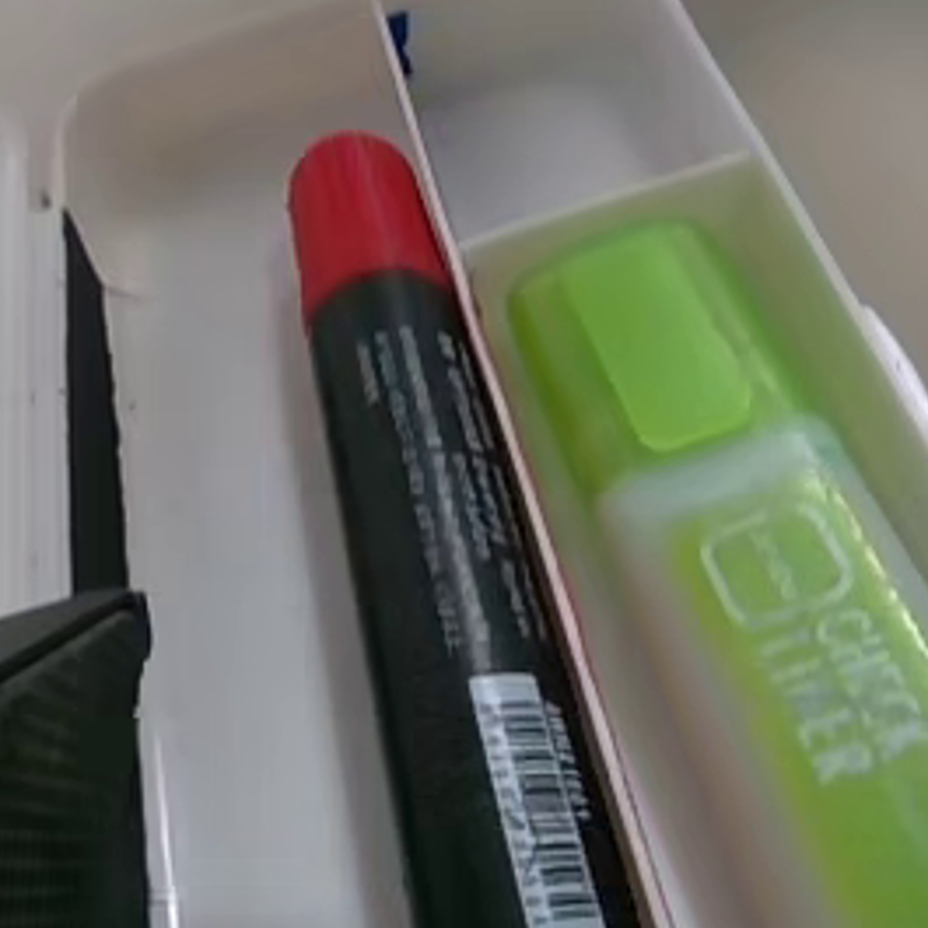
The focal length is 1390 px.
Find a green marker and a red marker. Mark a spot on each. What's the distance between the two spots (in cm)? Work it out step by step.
Green marker: at (877, 761), depth ≈ 11.3 cm
Red marker: at (467, 768), depth ≈ 11.8 cm
Gap across the image ≈ 3.4 cm
Depth gap = 11.8 − 11.3 = 0.5 cm
Straight-line distance = √(gap across the image² + depth gap²) = √(3.4² + 0.5²) = 3.4 cm
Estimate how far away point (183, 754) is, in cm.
14.5
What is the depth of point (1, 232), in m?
0.172
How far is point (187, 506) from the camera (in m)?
0.162
